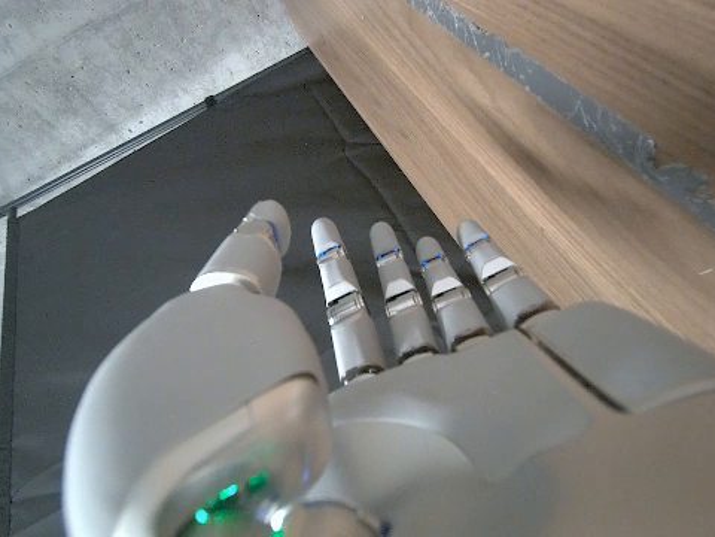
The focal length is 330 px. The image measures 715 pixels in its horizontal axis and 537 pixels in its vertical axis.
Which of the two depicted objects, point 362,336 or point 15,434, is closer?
point 362,336

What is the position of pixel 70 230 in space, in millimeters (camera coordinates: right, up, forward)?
(-643, 77, 756)

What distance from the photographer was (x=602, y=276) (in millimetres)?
236

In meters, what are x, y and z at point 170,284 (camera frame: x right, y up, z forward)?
(-0.342, -0.027, 0.611)

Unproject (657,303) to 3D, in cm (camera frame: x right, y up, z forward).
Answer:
(18.6, -2.0, 20.2)

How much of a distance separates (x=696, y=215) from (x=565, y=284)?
135 millimetres

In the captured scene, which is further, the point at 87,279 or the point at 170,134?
the point at 170,134

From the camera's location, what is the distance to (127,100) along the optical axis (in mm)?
812

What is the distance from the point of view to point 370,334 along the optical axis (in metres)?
0.119

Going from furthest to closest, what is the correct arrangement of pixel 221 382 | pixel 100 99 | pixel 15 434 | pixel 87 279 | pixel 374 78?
pixel 100 99, pixel 87 279, pixel 15 434, pixel 374 78, pixel 221 382

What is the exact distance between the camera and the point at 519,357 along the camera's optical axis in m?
0.069

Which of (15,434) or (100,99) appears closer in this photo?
(15,434)

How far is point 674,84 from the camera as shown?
0.464 feet

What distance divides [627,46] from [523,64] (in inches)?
2.75

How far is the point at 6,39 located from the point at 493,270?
0.995 m

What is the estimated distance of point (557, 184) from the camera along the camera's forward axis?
9.28 inches

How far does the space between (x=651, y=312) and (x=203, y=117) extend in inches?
35.72

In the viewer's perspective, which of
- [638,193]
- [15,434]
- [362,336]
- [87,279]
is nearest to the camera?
[362,336]

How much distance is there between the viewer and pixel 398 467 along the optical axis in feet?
0.188

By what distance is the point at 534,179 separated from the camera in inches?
10.18

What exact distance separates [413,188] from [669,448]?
1.800 feet

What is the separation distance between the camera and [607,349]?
65 millimetres

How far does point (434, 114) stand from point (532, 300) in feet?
1.006
